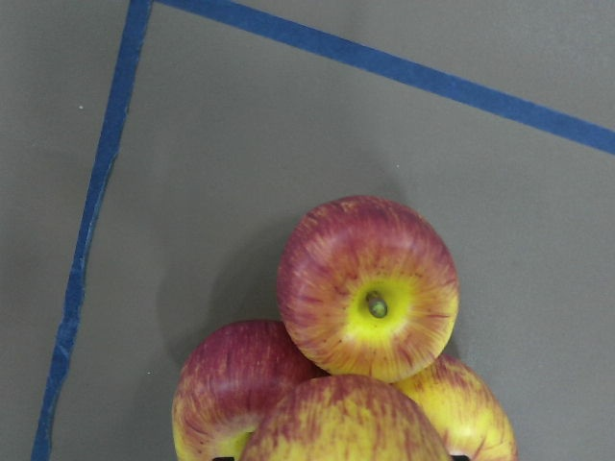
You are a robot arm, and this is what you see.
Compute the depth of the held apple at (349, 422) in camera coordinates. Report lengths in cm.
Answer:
Maybe 11.7 centimetres.
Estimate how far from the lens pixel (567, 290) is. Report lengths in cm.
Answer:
Depth: 21.6 centimetres.
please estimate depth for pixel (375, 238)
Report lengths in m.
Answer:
Roughly 0.148 metres from the viewpoint.
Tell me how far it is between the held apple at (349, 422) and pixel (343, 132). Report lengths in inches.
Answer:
They're about 5.0 inches apart.
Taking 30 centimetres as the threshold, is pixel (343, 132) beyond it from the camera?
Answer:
no
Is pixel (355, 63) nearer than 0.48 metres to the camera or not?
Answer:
yes
